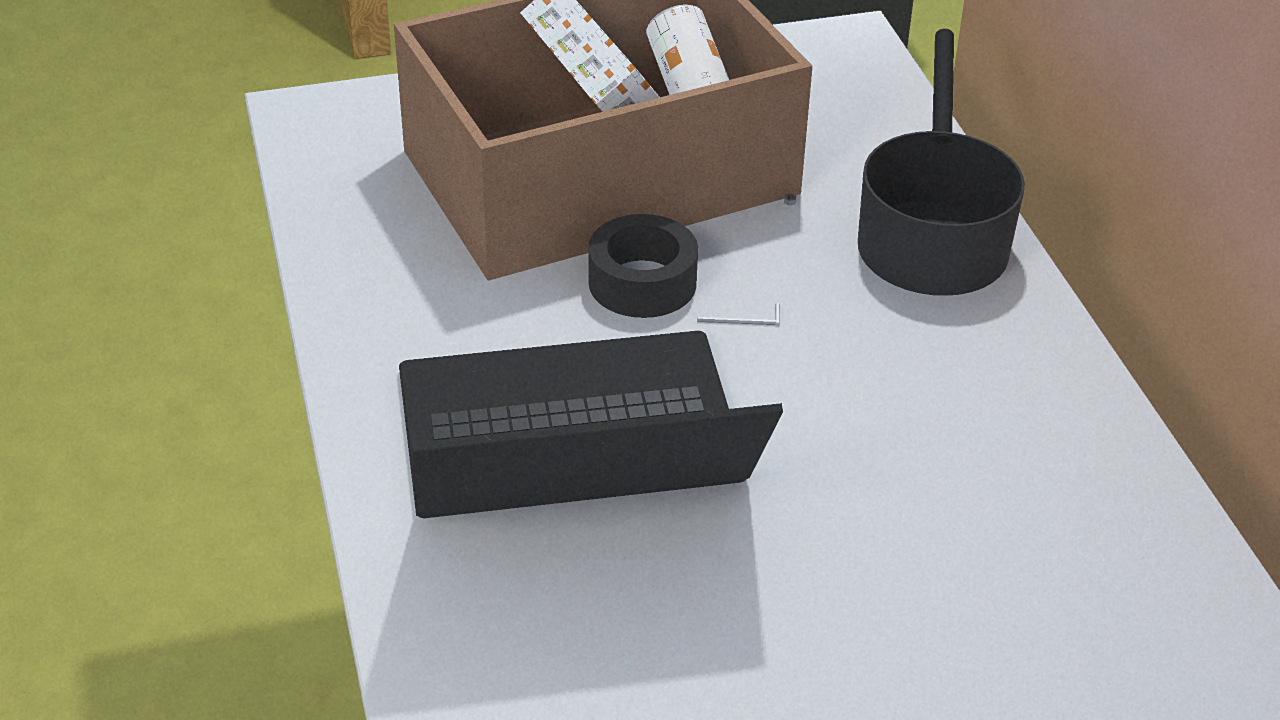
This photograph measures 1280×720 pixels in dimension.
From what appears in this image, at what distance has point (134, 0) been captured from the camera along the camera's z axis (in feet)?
12.871

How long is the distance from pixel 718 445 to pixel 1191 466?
1.586 ft

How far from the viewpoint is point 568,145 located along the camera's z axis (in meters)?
1.920

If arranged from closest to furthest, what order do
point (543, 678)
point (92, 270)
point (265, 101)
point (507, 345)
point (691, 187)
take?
point (543, 678) < point (507, 345) < point (691, 187) < point (265, 101) < point (92, 270)

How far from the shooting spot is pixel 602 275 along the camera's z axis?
1.931 meters

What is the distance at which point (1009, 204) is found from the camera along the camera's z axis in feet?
6.635

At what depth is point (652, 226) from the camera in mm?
1984

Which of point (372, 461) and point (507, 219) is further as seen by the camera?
point (507, 219)

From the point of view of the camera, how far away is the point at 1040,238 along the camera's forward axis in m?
2.339

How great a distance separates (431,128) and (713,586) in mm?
645

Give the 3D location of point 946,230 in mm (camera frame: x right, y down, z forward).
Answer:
(315, -133, 1920)

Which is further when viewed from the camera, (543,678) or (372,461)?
(372,461)

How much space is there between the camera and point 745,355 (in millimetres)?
1903

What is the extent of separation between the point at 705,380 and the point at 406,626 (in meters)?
0.411

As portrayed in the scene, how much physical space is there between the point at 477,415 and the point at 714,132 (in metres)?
0.422

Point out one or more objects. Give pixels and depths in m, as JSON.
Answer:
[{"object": "hex key", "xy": [745, 321], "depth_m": 1.938}, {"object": "pot", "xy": [939, 193], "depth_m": 2.090}]

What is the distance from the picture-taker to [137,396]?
9.884ft

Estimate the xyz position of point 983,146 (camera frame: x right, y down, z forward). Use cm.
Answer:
(37.3, -23.2, 203.0)
